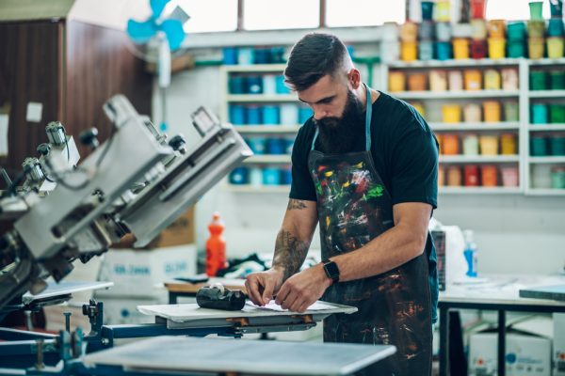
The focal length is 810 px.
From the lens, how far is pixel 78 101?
5.32m

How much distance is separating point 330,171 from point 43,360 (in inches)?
38.8

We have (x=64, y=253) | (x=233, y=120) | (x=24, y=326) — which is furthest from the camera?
(x=233, y=120)

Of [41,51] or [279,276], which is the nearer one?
[279,276]

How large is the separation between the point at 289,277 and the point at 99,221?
70 cm

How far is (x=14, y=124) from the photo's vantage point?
5293 mm

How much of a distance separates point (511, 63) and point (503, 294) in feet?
6.78

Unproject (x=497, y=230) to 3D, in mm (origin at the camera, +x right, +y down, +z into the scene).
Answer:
(1448, 288, 5422)

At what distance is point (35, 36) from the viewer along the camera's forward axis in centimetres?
522

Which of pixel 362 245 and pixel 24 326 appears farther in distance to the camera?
pixel 24 326

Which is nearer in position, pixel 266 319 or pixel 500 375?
pixel 266 319

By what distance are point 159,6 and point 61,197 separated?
146 inches

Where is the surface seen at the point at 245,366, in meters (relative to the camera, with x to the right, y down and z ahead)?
(-0.06, 0.30, 1.37)

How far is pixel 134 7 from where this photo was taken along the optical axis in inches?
233

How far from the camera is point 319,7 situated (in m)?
5.84

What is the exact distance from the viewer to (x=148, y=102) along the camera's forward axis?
19.9 feet

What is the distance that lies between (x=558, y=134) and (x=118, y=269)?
2.98 m

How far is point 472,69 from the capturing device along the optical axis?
523 cm

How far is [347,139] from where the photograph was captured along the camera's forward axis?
236 centimetres

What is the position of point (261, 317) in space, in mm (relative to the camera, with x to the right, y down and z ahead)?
(-54, 330, 2051)

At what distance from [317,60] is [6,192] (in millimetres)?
901

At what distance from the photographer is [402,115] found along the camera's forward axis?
7.52 feet

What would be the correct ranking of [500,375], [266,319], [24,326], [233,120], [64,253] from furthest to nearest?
[233,120]
[24,326]
[500,375]
[266,319]
[64,253]
